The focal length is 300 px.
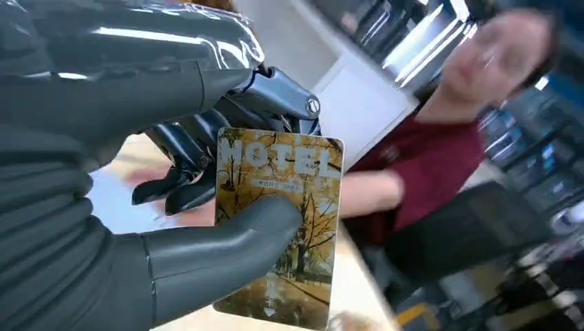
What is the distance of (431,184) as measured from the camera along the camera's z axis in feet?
2.12

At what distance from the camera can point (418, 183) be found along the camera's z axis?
25.33 inches
